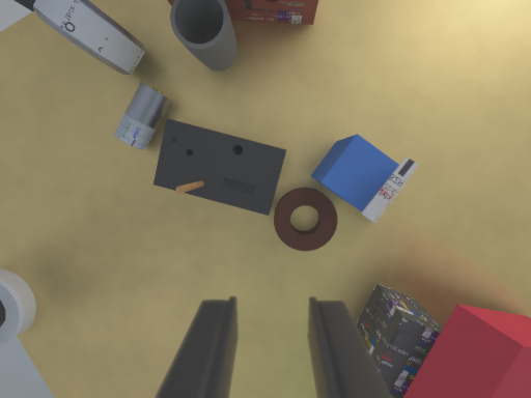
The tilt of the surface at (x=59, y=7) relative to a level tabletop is 1 degree.
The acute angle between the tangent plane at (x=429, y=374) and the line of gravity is 31 degrees.
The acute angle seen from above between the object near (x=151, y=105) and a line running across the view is 58 degrees.
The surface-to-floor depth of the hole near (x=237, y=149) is 0.7 inches.
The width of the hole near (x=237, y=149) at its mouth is 0.4 inches.
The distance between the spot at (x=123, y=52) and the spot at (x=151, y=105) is 1.9 inches.
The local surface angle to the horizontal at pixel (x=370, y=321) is 90 degrees.
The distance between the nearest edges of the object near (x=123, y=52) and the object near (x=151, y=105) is 0.4 inches.
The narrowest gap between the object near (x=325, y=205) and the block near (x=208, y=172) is 0.2 inches.
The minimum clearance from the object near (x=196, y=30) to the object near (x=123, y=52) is 1.7 inches.
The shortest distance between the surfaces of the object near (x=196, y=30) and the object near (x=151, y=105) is 1.9 inches.
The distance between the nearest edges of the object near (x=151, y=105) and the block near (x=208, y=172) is 0.4 inches.
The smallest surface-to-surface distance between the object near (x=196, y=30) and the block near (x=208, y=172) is 2.4 inches.
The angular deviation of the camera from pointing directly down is 8 degrees.
